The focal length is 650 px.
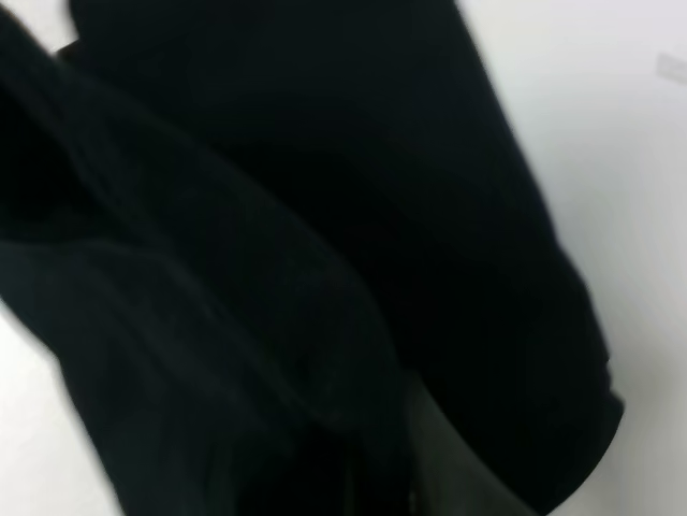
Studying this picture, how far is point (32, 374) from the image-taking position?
9.68 inches

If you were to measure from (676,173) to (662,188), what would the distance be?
0.011 m

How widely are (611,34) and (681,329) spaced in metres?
0.143

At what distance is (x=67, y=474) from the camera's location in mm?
249

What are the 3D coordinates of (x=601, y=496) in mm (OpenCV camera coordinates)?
(121, 113, 308)

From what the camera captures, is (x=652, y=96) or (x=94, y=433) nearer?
(x=94, y=433)

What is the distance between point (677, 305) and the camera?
0.316m

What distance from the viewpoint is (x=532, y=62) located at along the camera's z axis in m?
0.294

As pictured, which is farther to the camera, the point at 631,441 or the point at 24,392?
the point at 631,441

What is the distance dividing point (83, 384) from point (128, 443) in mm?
28

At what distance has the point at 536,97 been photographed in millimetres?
294

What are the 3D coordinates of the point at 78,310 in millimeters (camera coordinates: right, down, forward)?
(-98, 21, 244)

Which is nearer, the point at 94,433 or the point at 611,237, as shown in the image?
the point at 94,433

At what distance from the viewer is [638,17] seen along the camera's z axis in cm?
30.7

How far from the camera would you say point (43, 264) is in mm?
240

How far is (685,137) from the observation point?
1.032ft

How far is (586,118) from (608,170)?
0.026m

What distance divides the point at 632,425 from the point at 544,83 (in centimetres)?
16.5

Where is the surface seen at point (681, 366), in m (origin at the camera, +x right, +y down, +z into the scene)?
(0.163, 0.054, 0.317)

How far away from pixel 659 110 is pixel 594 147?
39 millimetres

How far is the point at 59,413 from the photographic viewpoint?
248 millimetres
